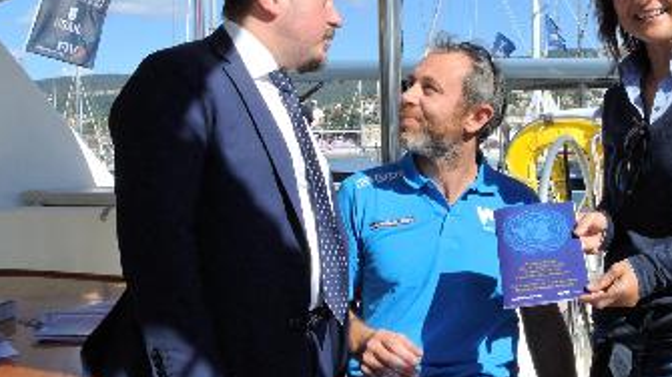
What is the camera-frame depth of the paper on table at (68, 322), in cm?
239.9
